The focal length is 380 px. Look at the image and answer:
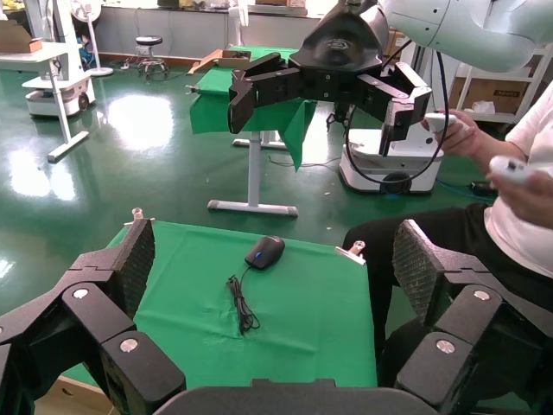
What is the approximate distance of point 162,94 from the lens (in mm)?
3913

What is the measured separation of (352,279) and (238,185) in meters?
1.795

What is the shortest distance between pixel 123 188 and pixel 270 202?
3.149 ft

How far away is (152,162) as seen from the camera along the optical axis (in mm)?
2696

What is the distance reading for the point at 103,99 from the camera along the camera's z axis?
3.667m

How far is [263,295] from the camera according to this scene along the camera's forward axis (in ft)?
2.409

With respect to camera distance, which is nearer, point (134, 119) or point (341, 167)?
point (341, 167)

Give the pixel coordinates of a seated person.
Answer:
(549,216)

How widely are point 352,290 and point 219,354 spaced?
0.972ft

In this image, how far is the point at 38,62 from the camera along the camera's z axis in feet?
7.539

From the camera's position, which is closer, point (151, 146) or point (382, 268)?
point (382, 268)

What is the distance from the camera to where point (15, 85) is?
398.0 cm

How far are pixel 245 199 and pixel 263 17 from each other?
2.822 m

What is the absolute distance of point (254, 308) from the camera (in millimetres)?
705

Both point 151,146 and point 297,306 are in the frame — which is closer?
point 297,306

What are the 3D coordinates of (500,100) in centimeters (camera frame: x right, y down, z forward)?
(196.5, -93.9, 343.2)

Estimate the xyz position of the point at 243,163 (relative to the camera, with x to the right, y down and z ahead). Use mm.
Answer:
(-249, -321, 2767)

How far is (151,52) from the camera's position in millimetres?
4891

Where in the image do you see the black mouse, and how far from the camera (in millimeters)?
(264, 252), 796 millimeters
